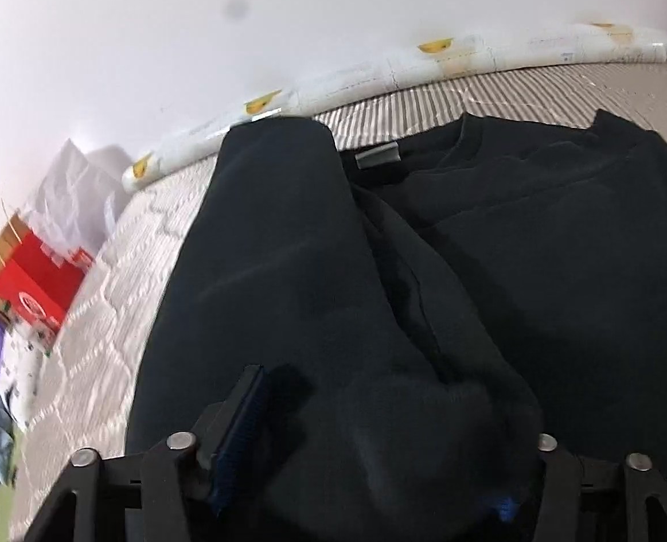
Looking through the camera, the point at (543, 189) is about 18 centimeters away.
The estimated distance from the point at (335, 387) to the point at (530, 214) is 14 centimeters.
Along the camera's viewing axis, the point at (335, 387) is 11 centimeters out.
